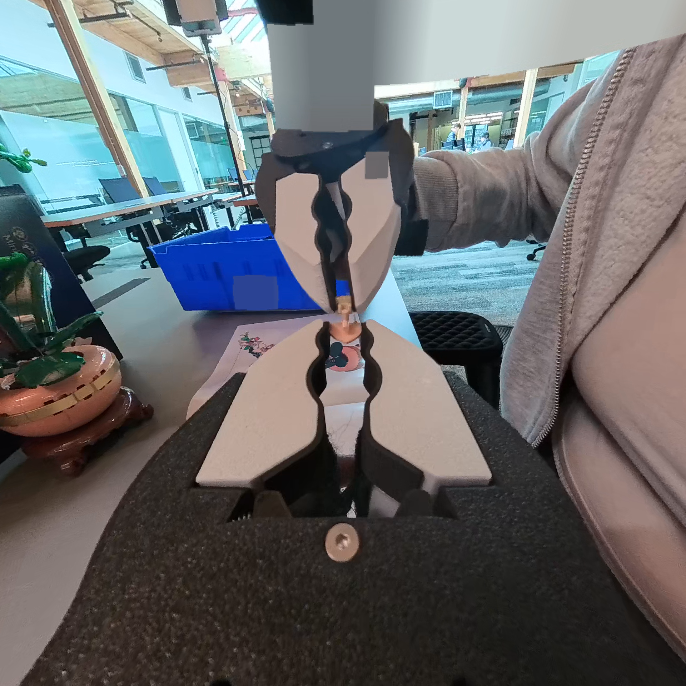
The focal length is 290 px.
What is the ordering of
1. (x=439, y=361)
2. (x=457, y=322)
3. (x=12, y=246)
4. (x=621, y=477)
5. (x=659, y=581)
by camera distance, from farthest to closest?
(x=457, y=322)
(x=439, y=361)
(x=12, y=246)
(x=621, y=477)
(x=659, y=581)

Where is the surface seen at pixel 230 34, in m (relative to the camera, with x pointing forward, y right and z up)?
(4.794, -1.872, 5.134)

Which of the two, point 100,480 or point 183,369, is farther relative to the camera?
point 183,369

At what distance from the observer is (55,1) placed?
9.345ft

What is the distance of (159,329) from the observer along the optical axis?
1.433ft

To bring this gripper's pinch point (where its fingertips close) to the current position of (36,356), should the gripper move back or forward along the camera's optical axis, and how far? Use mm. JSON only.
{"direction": "forward", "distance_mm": 71}

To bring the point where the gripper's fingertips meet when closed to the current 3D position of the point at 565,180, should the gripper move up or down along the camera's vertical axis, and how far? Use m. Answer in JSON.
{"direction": "up", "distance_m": 0.144}

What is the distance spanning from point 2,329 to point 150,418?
0.120 meters

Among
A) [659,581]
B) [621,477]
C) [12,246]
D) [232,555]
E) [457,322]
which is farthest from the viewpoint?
[457,322]

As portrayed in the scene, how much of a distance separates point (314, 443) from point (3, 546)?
255 millimetres

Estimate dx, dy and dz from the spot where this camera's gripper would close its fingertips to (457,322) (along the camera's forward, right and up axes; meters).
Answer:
(0.292, 0.174, 0.022)

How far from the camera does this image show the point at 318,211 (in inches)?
6.11

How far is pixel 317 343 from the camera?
4.31 inches

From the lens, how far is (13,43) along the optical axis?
10.952 feet

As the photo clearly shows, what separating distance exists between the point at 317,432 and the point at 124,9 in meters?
6.704

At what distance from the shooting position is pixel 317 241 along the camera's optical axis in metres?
0.137

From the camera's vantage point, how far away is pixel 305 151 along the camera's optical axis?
0.547 ft

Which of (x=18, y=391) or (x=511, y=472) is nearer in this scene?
(x=511, y=472)

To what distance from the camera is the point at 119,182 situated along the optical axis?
3158mm

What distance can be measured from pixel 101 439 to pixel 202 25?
2.350 meters

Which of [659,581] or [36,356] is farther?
[36,356]

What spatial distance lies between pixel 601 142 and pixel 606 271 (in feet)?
0.236

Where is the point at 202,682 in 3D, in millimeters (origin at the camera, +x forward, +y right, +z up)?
(37, -18, -43)

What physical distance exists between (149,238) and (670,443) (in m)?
3.638

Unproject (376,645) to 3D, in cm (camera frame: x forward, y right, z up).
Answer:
(3.9, 0.5, -4.1)

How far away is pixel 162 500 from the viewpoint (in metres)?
0.060

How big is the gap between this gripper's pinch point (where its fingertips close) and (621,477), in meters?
0.199
